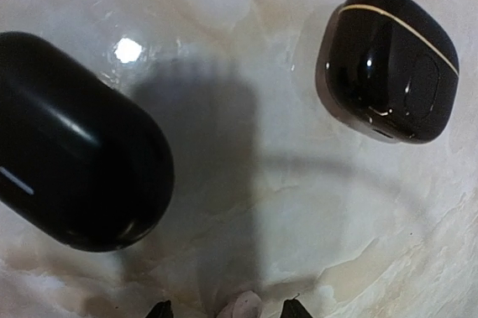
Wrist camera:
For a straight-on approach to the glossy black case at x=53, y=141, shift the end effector 36 mm left and 70 mm up.
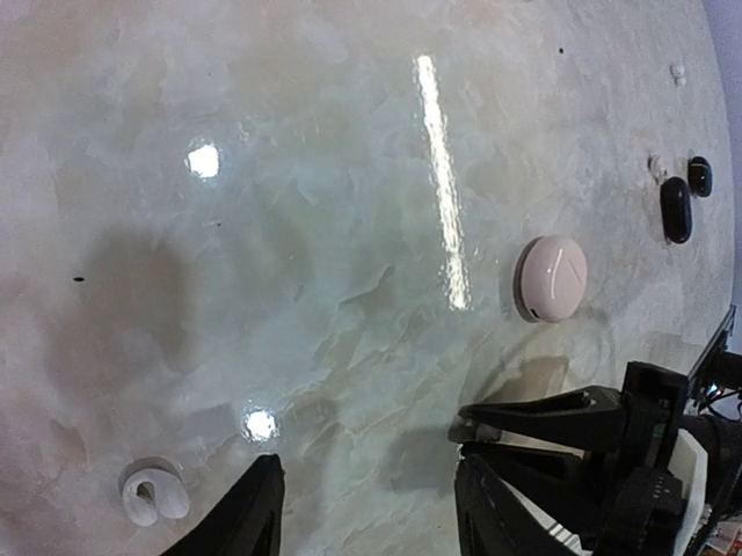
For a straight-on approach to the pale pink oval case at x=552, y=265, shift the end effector 96 mm right and 10 mm up.
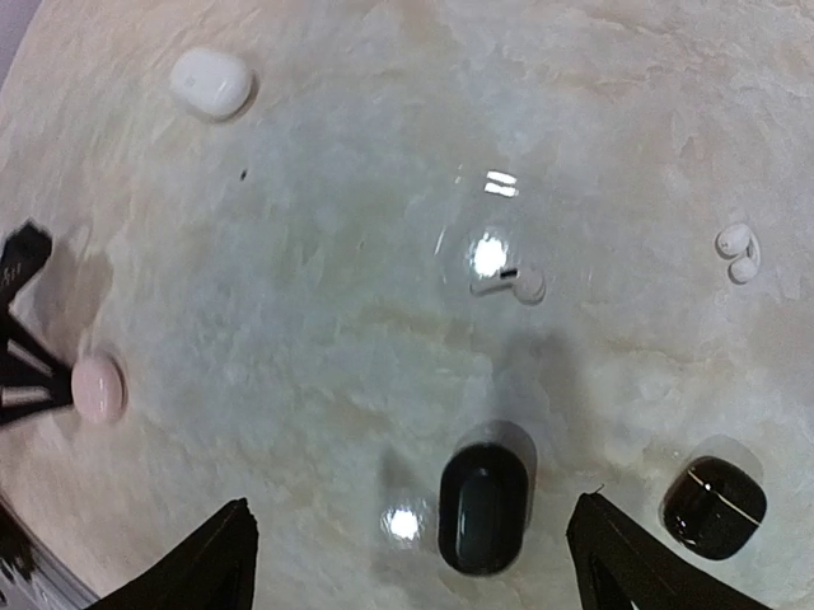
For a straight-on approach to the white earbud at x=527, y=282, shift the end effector 53 mm right and 15 mm up.
